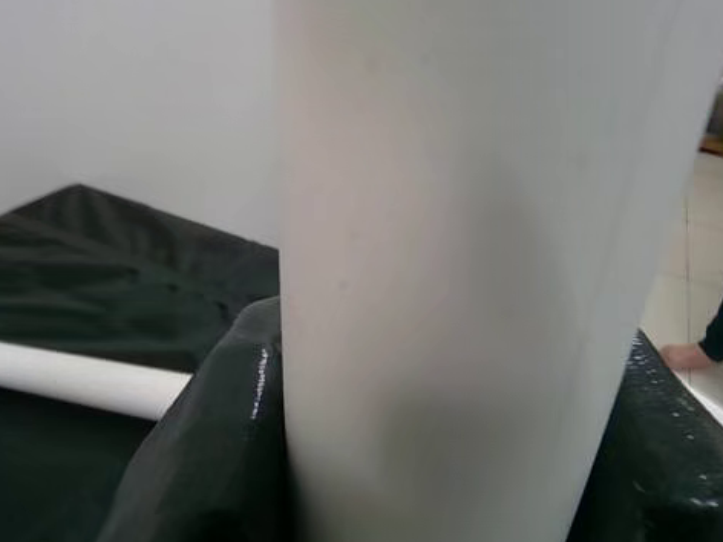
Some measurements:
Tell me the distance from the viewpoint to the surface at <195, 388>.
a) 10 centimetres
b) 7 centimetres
b

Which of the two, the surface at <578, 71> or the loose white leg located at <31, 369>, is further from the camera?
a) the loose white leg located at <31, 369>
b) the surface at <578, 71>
a

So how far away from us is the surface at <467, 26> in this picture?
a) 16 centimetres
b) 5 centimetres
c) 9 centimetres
b

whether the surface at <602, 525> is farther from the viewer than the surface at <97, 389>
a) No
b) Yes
a

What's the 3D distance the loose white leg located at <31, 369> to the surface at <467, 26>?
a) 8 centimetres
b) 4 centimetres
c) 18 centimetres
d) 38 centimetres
d

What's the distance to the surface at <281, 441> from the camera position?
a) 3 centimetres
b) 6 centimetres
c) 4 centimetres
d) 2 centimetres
b

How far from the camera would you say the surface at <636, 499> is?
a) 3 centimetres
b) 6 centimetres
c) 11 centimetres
b

